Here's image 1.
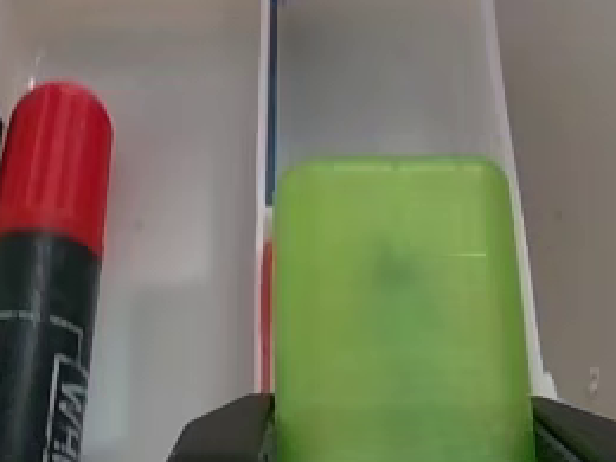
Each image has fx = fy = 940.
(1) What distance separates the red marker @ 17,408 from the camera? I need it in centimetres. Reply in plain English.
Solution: The red marker @ 17,408 is at a depth of 12.7 cm.
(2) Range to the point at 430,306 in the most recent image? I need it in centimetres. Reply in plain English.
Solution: Seen from the camera, the point at 430,306 in the most recent image lies at a depth of 9.7 cm.
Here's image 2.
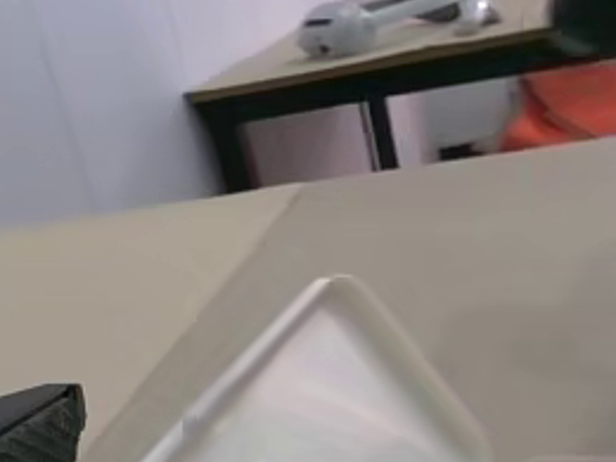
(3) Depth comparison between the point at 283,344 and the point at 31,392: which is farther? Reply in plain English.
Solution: Measured from the camera, the farther of the point at 283,344 and the point at 31,392 is the point at 283,344.
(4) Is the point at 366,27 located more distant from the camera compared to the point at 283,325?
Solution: Yep.
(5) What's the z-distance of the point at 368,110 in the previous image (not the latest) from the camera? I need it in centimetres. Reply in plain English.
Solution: The distance from the camera to the point at 368,110 in the previous image (not the latest) comes out to 17.4 cm.
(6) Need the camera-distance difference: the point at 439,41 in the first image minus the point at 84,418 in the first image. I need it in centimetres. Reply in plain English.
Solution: With the point at 84,418 in the first image set to zero depth, the point at 439,41 in the first image sits at 3.7 cm.
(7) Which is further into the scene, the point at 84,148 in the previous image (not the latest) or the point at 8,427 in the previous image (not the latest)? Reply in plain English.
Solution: Measured from the camera, the farther of the point at 84,148 in the previous image (not the latest) and the point at 8,427 in the previous image (not the latest) is the point at 84,148 in the previous image (not the latest).
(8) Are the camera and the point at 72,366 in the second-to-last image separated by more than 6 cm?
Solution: Yep.
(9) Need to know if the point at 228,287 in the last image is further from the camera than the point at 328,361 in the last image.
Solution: Yep.
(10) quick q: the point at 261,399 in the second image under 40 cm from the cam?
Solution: Yep.
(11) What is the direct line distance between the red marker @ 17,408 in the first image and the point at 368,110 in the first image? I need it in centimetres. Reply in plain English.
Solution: The distance of the red marker @ 17,408 in the first image from the point at 368,110 in the first image is about 8.3 cm.
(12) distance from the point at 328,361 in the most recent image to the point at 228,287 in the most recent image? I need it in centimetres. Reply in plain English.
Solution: From the point at 328,361 in the most recent image to the point at 228,287 in the most recent image it is 33.1 cm.
